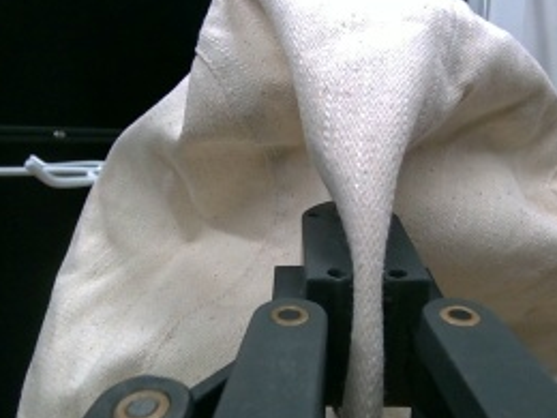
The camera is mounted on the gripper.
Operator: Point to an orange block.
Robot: I don't see any orange block in this image.
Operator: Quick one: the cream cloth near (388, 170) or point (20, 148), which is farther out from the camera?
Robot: Point (20, 148).
